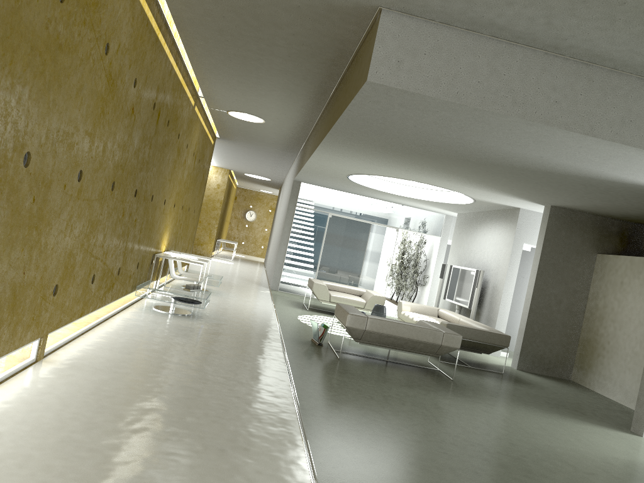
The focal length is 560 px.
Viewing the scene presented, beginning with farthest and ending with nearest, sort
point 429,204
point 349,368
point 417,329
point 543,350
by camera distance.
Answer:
point 429,204 > point 543,350 > point 417,329 > point 349,368

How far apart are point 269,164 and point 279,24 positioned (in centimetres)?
1111

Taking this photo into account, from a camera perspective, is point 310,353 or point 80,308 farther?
point 310,353

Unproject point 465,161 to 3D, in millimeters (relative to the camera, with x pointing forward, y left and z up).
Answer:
(6924, -1784, 995)

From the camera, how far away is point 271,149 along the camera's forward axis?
1348 centimetres

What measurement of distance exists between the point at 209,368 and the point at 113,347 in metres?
0.91

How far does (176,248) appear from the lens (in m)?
10.6

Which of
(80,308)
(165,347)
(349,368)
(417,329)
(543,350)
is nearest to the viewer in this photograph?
(80,308)

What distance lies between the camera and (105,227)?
5322 mm

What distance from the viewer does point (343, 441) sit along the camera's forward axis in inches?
154

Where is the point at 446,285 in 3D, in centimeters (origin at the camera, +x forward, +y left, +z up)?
(1222, -272, -97)

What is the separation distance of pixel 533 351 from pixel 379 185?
15.2ft

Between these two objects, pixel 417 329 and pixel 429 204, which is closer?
pixel 417 329

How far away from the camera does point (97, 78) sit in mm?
4225

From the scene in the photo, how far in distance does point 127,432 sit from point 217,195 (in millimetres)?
17476

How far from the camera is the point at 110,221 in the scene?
215 inches

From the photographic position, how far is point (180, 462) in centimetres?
303

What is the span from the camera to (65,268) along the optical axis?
14.5 feet

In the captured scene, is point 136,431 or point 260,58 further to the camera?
point 260,58

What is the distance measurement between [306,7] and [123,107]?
187 centimetres

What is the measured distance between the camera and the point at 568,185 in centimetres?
705

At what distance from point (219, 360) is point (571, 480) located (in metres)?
3.22

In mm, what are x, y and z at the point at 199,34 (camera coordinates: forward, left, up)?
(6152, 1356, 2279)
